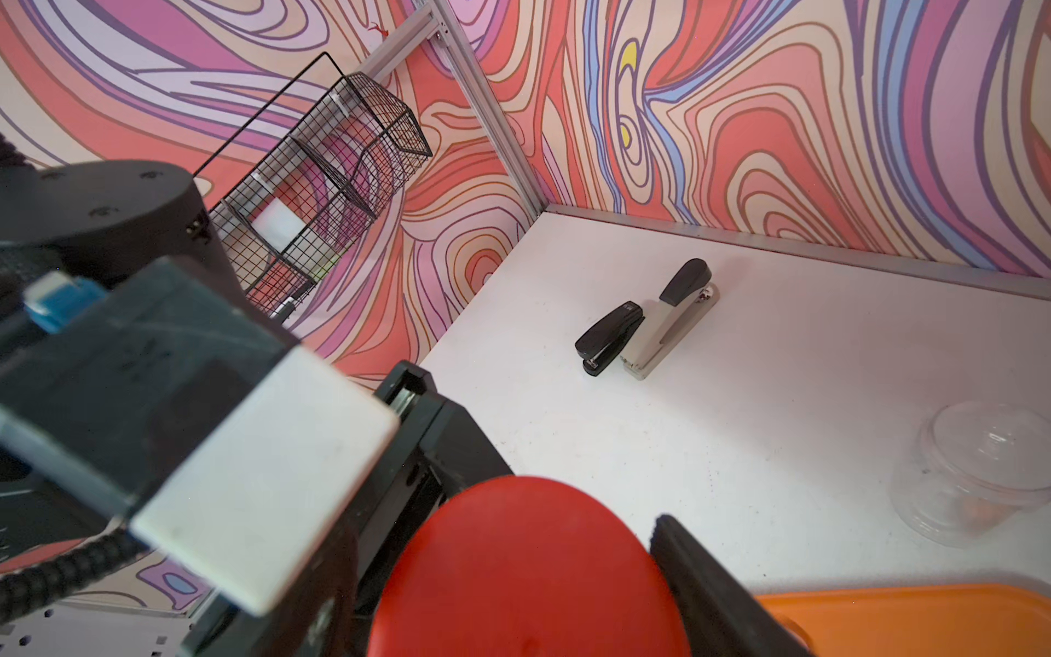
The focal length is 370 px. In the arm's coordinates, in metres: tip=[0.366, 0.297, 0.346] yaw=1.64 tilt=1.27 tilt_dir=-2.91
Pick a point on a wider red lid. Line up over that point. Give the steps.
Wider red lid: pixel (530, 569)
Where the gripper would land: (510, 537)
Offset right in the image ≈ 0.010 m
Offset up in the image ≈ -0.010 m
Image right, in the arm's axes = (cos(yaw), sin(yaw)) = (cos(1.64), sin(1.64)) = (-0.069, 0.998)
Image up, in the arm's axes = (-sin(yaw), cos(yaw)) = (-0.998, -0.069)
Move = offset right × image right + offset up × image up = 0.010 × (-0.069, 0.998) + (-0.010) × (-0.998, -0.069) = (0.009, 0.011) m
New position = tip + move = (0.366, 0.297) + (0.009, 0.011) = (0.375, 0.308) m
Length of the move = √(0.009² + 0.011²) = 0.014 m
Lined up before the move (within 0.02 m)? 0.014 < 0.02, so yes
